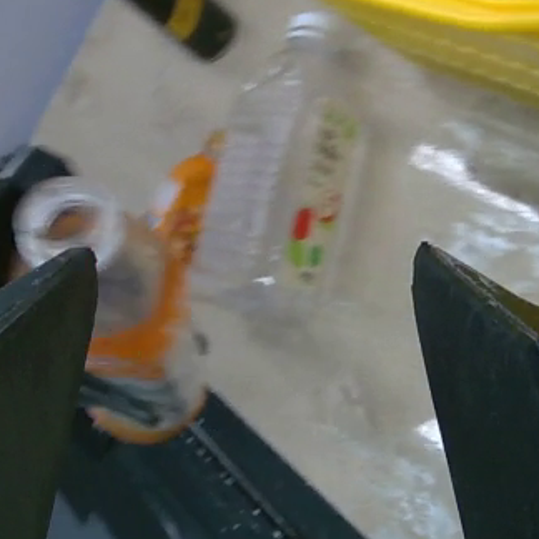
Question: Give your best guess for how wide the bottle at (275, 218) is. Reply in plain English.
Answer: Best guess: 104 millimetres.

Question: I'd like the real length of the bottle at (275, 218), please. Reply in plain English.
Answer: 217 millimetres or so.

